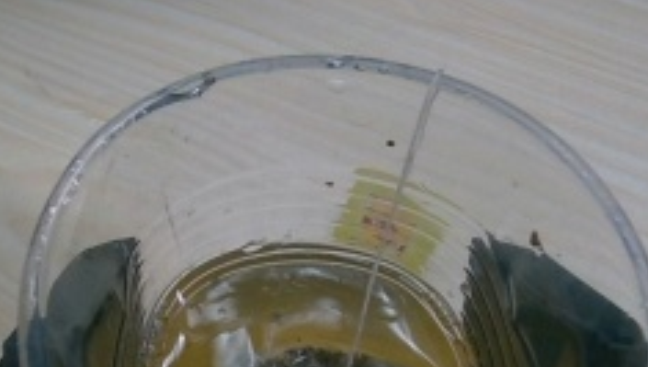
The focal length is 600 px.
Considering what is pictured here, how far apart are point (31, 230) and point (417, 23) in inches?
7.22

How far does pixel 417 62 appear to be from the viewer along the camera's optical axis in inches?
10.08

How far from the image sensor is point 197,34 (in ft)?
0.831

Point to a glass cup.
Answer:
(343,324)

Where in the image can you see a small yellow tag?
(390, 213)

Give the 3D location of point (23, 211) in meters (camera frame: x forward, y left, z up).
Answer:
(0.182, 0.097, -0.008)

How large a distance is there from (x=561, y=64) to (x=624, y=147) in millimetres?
48

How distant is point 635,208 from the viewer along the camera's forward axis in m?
0.216

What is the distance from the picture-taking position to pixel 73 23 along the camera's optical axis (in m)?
0.250

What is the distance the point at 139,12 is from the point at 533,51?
16.9 cm

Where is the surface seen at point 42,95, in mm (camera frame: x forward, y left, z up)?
(218, 106, 34)

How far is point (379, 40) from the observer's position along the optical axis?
264 mm

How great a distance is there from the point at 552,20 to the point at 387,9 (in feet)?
0.240

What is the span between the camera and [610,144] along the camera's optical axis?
9.30 inches

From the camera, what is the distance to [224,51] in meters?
0.248

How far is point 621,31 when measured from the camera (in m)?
0.286
